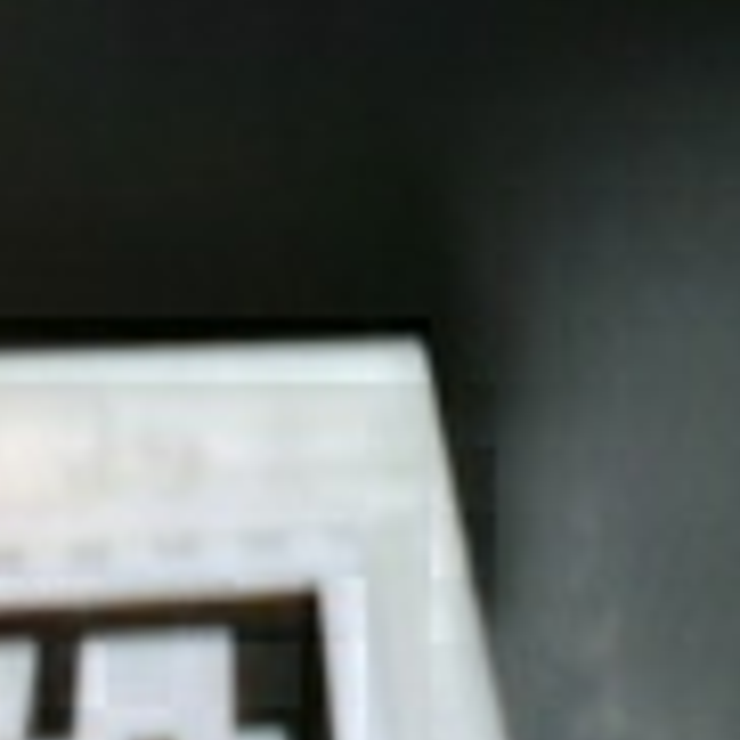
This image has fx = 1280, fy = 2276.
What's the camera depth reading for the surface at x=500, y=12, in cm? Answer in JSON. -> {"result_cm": 8.7}
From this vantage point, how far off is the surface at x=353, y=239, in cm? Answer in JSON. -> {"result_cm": 8.9}
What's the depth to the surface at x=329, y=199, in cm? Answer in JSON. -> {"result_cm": 8.8}
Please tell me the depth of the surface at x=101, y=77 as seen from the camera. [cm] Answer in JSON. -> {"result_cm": 8.4}
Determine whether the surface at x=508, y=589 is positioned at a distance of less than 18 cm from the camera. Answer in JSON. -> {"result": true}
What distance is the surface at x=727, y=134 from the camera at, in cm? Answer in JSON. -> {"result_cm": 9.0}
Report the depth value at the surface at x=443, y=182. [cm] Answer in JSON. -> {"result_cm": 8.9}
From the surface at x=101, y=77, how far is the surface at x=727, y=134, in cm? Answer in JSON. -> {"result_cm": 4.3}
